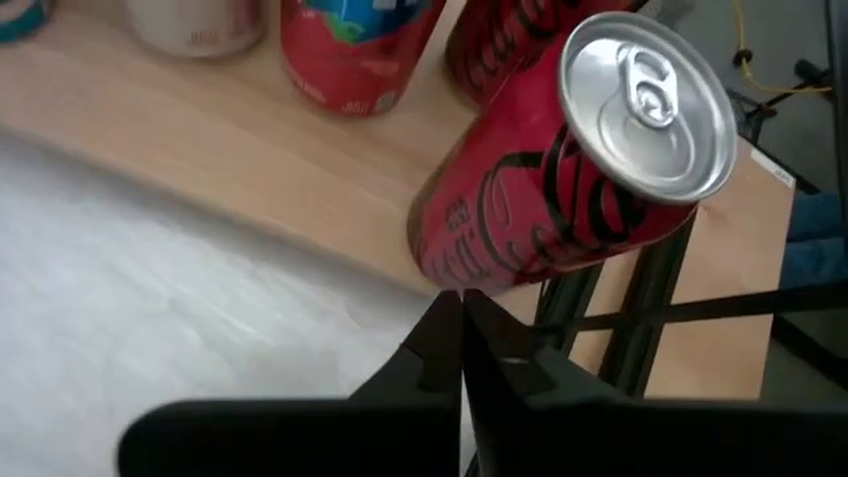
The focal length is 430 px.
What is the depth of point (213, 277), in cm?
22.2
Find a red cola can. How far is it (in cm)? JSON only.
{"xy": [578, 172], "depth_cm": 10.5}
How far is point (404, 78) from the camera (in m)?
0.206
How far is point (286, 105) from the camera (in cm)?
21.6
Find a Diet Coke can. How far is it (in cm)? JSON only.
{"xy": [195, 28], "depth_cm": 18.1}
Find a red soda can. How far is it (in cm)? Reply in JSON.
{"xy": [354, 40], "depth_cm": 17.0}
